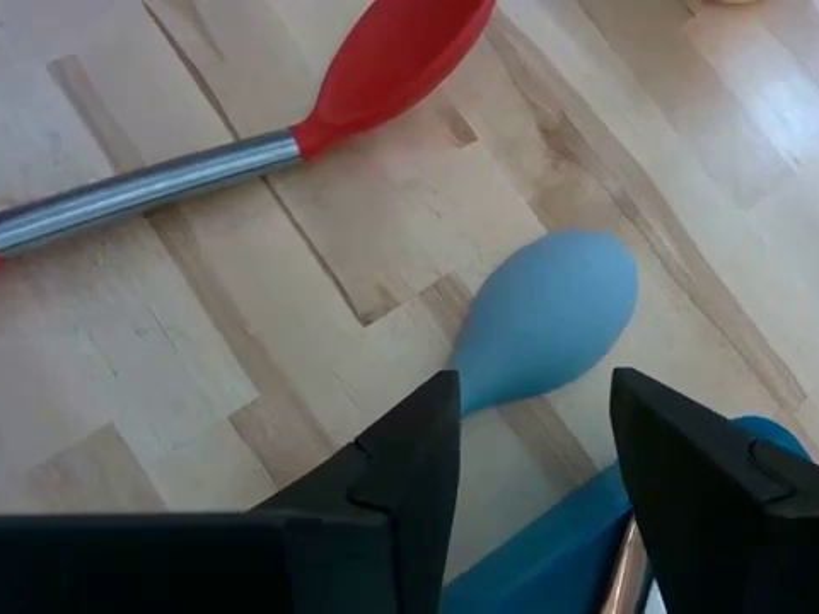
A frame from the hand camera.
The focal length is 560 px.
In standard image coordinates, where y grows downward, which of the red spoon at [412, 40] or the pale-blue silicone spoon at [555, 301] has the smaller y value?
The red spoon.
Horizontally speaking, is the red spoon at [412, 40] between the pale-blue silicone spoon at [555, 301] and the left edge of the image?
Yes.
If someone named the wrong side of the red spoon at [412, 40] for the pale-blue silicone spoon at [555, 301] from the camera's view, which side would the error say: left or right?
Left.
